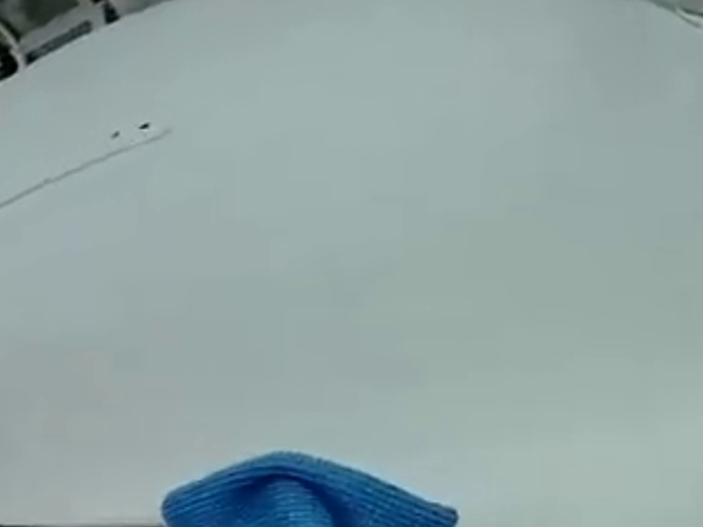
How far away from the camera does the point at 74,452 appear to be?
196mm

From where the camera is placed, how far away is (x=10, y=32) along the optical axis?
1.475m

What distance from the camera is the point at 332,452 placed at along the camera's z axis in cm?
18.5

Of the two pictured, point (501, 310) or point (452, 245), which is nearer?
point (501, 310)

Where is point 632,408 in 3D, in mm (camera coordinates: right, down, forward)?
(133, 58, 182)

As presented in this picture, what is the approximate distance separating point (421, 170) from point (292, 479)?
0.236 m

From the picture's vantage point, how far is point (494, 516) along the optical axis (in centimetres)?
16.0

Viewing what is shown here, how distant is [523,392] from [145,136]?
1.191ft

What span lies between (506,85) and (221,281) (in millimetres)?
281

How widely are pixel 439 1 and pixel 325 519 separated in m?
0.585

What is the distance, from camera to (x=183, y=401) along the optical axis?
0.209 meters

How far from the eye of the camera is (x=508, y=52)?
405mm

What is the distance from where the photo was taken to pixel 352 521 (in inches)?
3.74

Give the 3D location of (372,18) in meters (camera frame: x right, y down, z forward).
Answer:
(0.032, -0.284, 0.487)

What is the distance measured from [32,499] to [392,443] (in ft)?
0.622

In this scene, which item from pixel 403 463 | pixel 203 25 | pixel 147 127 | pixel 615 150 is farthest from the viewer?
pixel 203 25

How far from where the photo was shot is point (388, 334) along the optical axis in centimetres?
22.0

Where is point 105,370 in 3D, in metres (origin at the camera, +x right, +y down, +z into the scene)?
(-0.135, 0.055, 0.227)

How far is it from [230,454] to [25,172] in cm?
40.5

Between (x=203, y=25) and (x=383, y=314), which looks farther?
(x=203, y=25)

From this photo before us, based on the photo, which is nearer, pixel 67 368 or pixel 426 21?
pixel 67 368

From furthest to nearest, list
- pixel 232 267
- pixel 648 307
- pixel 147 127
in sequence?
pixel 147 127, pixel 232 267, pixel 648 307

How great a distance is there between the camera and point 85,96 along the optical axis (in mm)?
494
